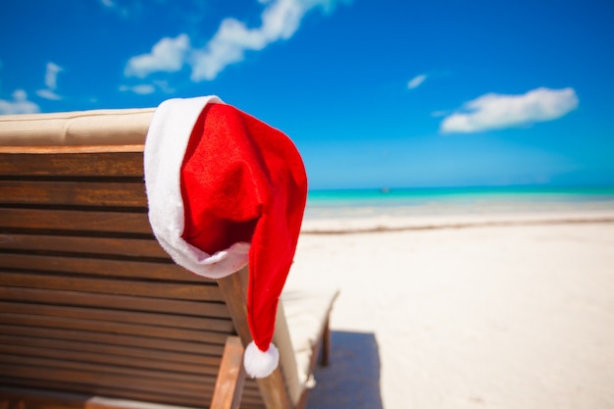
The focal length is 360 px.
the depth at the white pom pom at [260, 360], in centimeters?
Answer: 52.0 centimeters
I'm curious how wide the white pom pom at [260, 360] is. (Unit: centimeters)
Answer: 5.2 centimeters
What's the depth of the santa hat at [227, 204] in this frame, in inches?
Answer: 16.4 inches
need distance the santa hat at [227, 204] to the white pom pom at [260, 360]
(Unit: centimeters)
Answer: 25.2 centimeters
